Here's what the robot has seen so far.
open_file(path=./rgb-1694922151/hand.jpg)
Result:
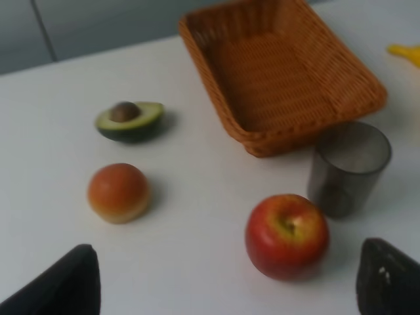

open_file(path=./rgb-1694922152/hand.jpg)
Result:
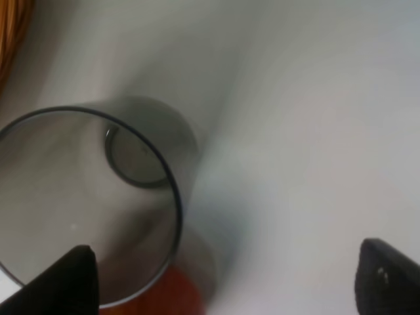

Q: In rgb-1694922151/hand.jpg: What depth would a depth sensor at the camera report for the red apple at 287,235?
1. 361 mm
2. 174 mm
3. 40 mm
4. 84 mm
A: 1
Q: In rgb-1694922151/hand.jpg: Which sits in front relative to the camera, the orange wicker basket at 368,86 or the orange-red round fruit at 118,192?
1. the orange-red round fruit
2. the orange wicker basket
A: 1
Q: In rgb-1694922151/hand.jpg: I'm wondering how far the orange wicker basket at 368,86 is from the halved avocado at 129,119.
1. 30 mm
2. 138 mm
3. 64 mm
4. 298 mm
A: 4
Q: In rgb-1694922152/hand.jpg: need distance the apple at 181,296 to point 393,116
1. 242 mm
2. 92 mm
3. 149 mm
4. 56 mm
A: 3
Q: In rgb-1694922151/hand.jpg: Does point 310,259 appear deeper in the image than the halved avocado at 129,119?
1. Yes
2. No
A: 2
